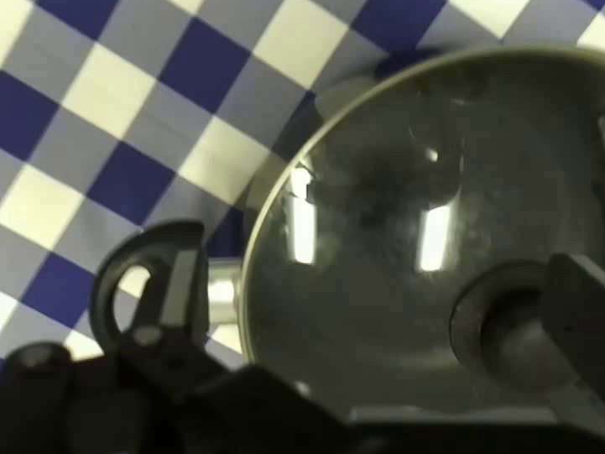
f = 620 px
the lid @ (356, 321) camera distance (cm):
41
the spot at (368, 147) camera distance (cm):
38
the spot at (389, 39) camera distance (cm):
36
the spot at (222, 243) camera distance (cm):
40
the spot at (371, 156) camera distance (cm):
38
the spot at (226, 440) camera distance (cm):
9
